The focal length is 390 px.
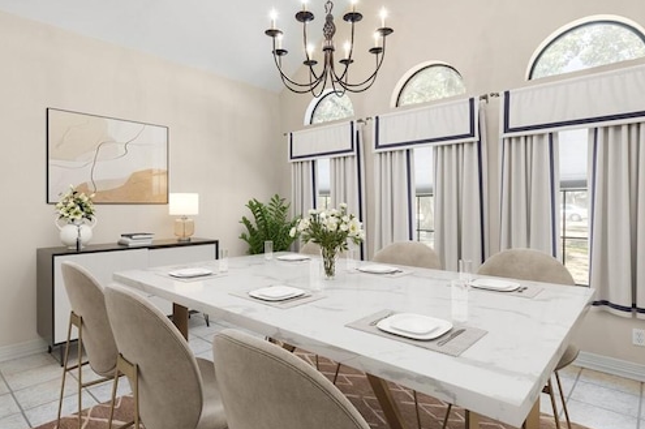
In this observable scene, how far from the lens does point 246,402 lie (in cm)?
82

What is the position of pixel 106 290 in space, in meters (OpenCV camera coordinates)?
(-0.69, 0.24, 1.23)

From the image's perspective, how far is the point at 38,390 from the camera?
2556 millimetres

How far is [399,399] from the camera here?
2500 mm

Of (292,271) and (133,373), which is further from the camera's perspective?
(292,271)

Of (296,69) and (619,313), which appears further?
(296,69)

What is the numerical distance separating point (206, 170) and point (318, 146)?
132cm

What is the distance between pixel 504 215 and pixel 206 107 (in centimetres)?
328

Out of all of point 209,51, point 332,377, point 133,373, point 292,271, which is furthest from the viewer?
point 209,51

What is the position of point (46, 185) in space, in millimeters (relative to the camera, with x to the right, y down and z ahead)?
(-2319, -241, 3231)

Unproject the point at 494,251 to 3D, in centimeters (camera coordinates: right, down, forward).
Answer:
(147, 31, 344)

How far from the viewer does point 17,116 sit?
3072 millimetres

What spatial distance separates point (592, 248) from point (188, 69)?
411 centimetres

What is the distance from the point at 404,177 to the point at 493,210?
2.91 feet

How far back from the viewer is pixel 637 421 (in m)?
2.28

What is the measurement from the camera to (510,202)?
3.30m

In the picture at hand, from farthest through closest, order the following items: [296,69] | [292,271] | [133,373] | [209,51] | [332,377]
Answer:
[296,69] > [209,51] > [332,377] > [292,271] > [133,373]

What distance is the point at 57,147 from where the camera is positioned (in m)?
3.28

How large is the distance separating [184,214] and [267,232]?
3.55 feet

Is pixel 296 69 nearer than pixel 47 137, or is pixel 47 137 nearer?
pixel 47 137

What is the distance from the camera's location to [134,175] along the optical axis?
379 centimetres

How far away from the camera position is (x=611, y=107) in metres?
2.80

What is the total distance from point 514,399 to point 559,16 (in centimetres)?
334
